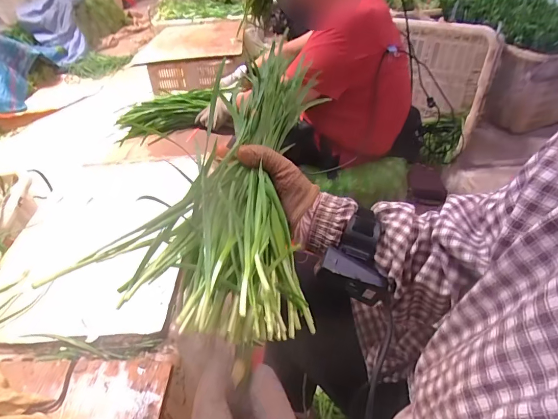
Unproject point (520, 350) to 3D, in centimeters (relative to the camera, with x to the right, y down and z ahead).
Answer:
(12.0, 7.0, 17.8)

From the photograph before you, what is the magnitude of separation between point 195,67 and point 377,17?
113.3cm

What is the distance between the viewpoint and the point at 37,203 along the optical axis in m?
1.073

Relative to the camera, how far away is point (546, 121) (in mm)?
1682

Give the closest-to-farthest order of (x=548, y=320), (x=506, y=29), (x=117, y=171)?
(x=548, y=320) → (x=117, y=171) → (x=506, y=29)

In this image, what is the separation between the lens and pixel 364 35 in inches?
34.36

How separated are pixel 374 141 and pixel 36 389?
39.82 inches

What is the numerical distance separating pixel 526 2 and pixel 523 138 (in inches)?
23.51

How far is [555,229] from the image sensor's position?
0.636 feet

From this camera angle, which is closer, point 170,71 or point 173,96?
point 173,96

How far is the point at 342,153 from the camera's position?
111.9 cm

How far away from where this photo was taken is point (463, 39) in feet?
5.560

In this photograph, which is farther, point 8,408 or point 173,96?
point 173,96

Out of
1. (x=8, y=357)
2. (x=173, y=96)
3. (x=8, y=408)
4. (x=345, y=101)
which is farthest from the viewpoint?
(x=173, y=96)

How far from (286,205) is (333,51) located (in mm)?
650

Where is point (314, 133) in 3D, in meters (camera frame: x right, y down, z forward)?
(0.108, -0.229, 1.076)

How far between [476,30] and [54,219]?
1598 millimetres

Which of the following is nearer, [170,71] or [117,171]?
[117,171]

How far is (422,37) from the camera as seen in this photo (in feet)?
5.722

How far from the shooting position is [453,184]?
1.414 m

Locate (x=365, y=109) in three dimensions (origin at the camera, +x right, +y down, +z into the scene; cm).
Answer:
(25.7, -29.4, 105.3)

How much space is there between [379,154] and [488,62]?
0.535 metres

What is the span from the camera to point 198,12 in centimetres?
244.3
